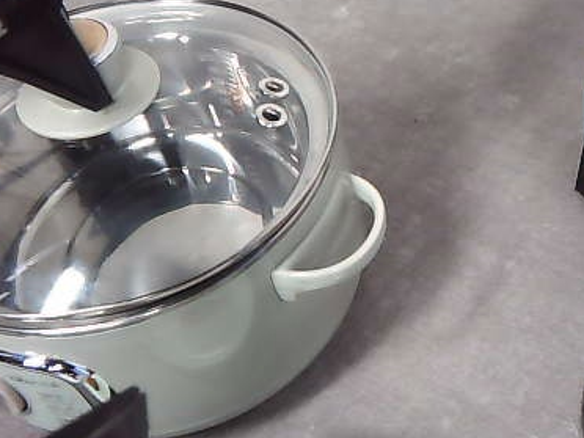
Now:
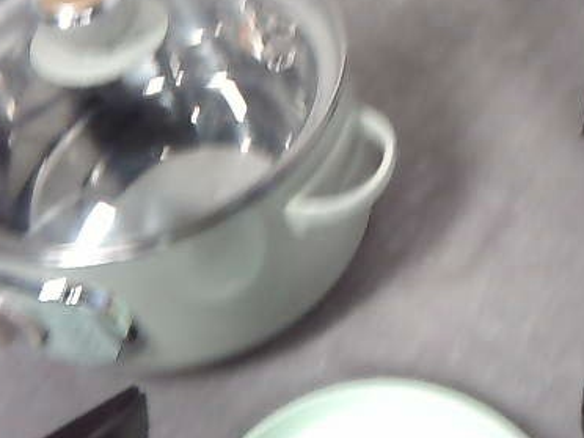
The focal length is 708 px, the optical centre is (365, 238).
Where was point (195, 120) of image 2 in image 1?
[186, 175]
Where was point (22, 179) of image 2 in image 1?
[7, 240]
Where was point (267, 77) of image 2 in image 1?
[259, 134]
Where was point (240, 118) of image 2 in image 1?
[231, 176]
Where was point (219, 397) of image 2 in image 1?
out of view
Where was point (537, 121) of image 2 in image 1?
[530, 177]
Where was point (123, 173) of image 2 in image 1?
[110, 232]
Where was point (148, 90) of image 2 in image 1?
[138, 146]
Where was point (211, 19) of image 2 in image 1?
[202, 76]
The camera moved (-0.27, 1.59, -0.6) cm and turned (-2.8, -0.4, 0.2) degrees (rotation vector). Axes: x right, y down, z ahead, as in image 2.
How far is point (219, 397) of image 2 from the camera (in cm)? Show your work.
Same point in image 1: out of view, so can't triangulate
Depth by eye ≈ 42.0 cm
